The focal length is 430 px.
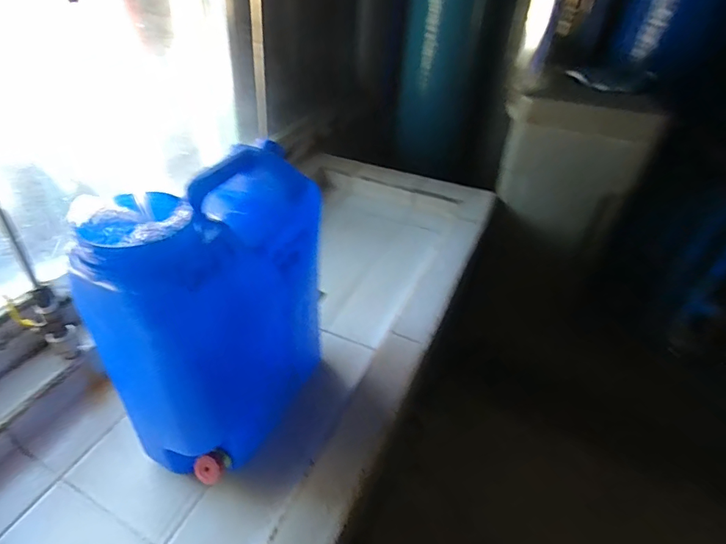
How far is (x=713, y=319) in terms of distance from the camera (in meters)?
1.125

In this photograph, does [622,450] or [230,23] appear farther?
[622,450]

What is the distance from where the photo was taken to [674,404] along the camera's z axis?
4.289ft

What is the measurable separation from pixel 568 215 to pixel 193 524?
1089mm

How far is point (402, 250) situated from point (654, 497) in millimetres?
1190

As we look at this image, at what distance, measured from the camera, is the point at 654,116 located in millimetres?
854

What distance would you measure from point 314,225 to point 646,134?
28.11 inches

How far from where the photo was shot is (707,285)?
110.1 cm

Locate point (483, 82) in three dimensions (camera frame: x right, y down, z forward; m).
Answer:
(0.357, -0.572, 1.349)

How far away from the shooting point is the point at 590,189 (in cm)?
109.2

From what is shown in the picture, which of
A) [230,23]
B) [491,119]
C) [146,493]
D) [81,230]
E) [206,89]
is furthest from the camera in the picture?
[206,89]

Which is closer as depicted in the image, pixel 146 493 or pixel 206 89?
pixel 146 493

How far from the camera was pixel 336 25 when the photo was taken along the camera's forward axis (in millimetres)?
1469

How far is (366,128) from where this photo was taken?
5.446 ft

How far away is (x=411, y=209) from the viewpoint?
3.706 feet

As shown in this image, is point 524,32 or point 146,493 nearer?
point 146,493

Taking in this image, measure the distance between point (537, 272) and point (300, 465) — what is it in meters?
0.992

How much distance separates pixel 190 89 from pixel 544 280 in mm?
1683

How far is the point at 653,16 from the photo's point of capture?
103.2cm

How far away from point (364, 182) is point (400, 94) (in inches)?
18.20

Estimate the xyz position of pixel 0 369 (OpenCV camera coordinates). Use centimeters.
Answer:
(-57.3, 15.4, 63.6)

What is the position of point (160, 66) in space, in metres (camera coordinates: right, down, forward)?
(-0.885, -0.899, 1.820)

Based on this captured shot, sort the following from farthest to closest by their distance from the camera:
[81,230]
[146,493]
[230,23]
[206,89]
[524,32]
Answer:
[206,89] → [524,32] → [230,23] → [146,493] → [81,230]
